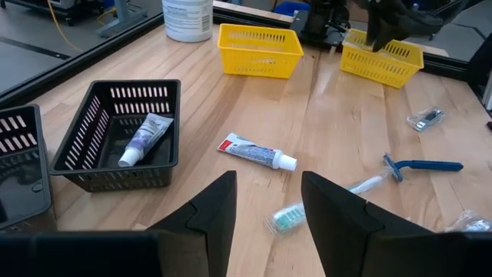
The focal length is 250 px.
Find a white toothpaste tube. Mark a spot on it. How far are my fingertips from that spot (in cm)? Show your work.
Where the fingertips would meet: at (271, 184), depth ≈ 11.0 cm
White toothpaste tube: at (236, 145), depth ≈ 32.9 cm
Forward = object depth − fingertip depth = 32.9 − 11.0 = 21.9 cm
Right of the fingertips ≈ -2.5 cm
Down from the fingertips ≈ -1.3 cm
Straight-line distance = √(forward² + right² + down²) = √(21.9² + (-2.5)² + (-1.3)²) = 22.1 cm
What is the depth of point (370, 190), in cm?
30.9
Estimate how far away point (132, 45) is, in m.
0.518
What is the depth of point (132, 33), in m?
0.525
